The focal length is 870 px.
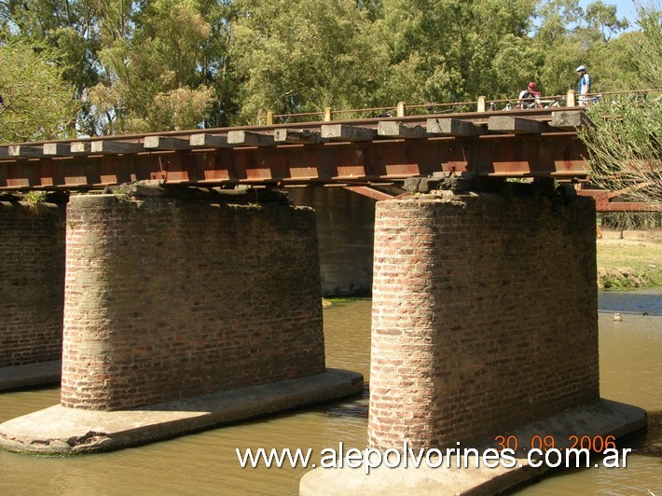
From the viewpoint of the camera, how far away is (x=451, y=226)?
10.5m

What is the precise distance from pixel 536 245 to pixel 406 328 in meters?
2.84

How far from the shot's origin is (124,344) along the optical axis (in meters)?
13.2

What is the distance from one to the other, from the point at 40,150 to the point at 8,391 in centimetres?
476

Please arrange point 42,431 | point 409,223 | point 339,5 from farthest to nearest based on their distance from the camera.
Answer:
point 339,5 → point 42,431 → point 409,223

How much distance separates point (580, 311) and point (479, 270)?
2.86 m

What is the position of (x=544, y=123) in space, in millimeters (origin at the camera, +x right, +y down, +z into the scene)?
(2633, -1538, 10734)

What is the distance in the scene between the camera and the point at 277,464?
1180cm

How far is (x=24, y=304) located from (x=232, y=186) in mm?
5381

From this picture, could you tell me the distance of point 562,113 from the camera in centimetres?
1038

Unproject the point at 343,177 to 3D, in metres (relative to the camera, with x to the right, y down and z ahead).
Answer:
(0.18, -1.01, 12.52)

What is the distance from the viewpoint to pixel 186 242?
14.1 m

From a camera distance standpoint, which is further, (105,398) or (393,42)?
(393,42)

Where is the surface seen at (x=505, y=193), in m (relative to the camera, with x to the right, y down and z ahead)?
(2.35, -0.73, 11.67)

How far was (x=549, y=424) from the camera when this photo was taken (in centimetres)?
1194

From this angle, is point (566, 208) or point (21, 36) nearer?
point (566, 208)

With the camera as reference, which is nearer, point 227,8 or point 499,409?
point 499,409

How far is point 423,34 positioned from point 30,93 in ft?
63.3

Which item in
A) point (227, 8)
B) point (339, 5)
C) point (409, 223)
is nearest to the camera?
point (409, 223)

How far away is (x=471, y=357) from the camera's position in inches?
424

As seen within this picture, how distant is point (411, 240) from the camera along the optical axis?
1027 cm

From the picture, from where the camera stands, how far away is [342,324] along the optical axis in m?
25.3

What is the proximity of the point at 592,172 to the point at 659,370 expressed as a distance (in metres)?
8.70
